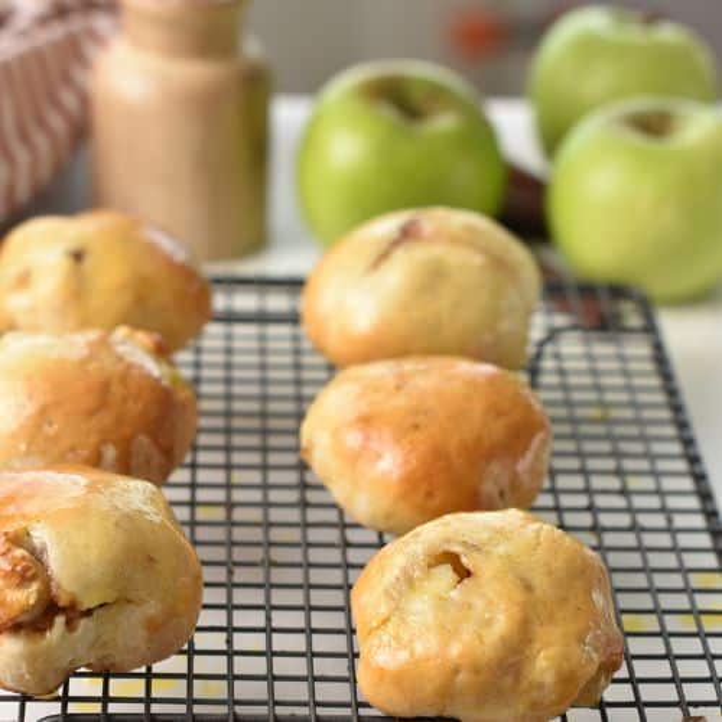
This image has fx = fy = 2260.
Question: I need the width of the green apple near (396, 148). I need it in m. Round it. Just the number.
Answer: 0.08

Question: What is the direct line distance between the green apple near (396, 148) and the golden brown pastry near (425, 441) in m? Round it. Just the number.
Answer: 0.24

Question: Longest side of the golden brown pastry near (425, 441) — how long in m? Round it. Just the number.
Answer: 0.07

